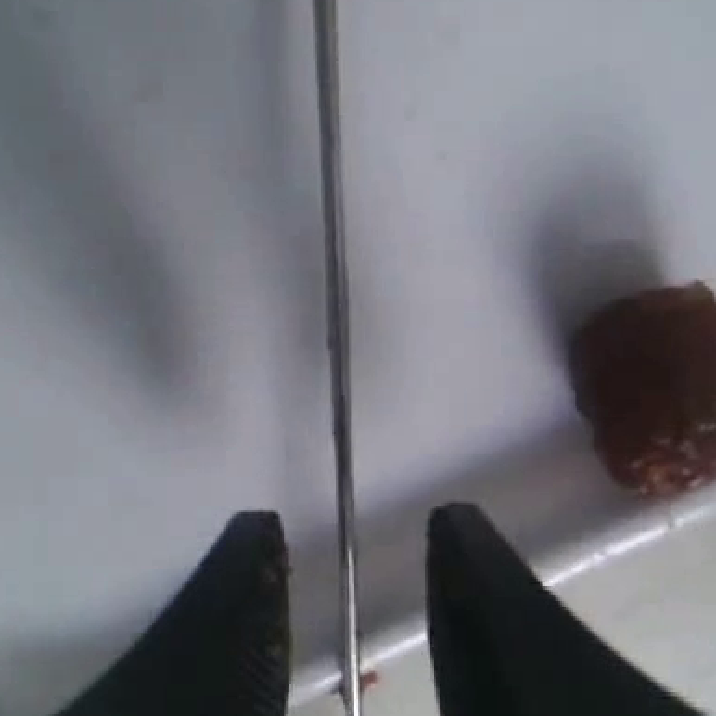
Operator: Is the tray located at x=38, y=357 located at the right of the gripper, in this picture? Yes or no?
Robot: no
Operator: What's the forward offset of the tray located at x=38, y=357 from the fingertips along the tool axis (millimetres)?
Robot: 18
Operator: Could you estimate how far the metal skewer located at x=347, y=613 is from the fingertips of the gripper (millimetres)?
Robot: 23
